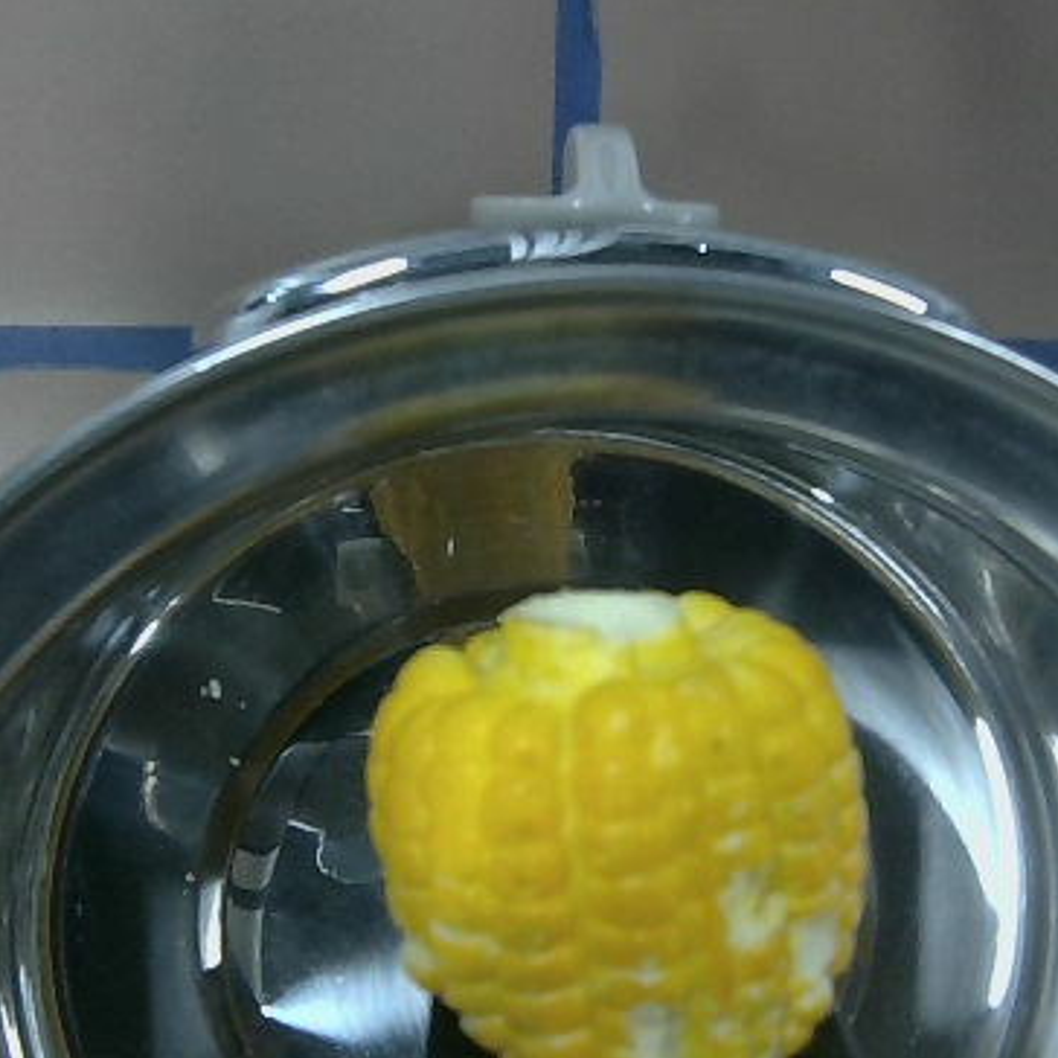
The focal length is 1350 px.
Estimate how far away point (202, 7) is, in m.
0.279
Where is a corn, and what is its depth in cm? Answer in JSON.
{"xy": [614, 786], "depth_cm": 12.8}
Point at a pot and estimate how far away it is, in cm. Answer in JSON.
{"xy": [39, 922], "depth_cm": 23.2}
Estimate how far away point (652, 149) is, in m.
0.290
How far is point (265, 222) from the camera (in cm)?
28.6
